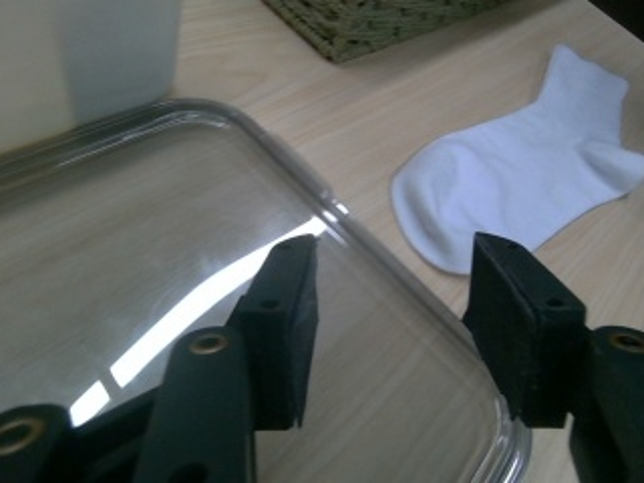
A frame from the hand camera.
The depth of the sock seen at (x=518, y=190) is 24.2 cm.
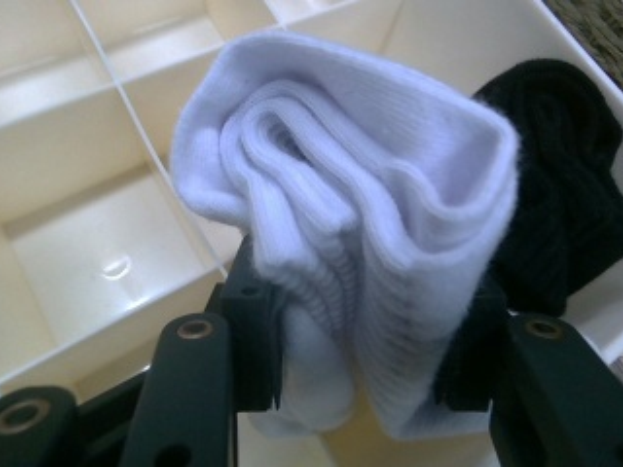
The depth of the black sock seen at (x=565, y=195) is 11.0 cm.
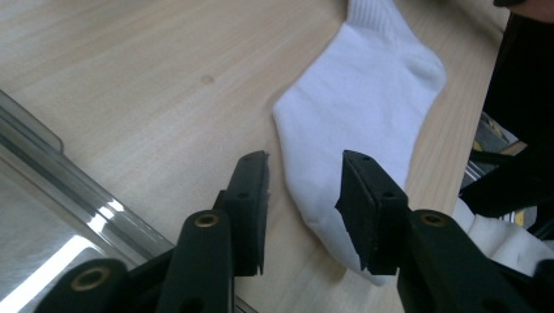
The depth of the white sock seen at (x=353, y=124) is 16.3 cm.
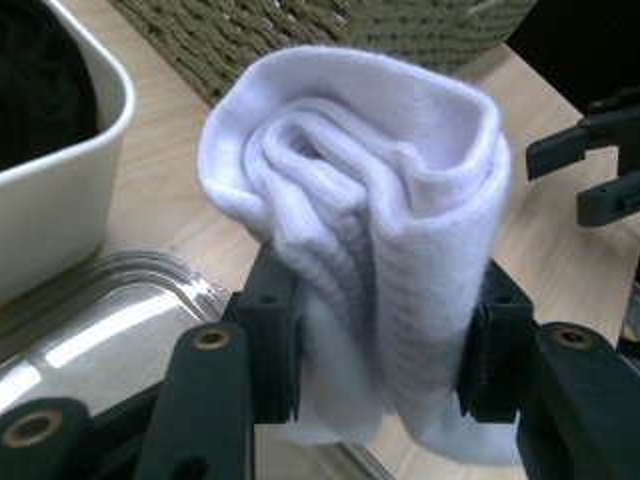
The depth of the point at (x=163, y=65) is 24.9 cm.
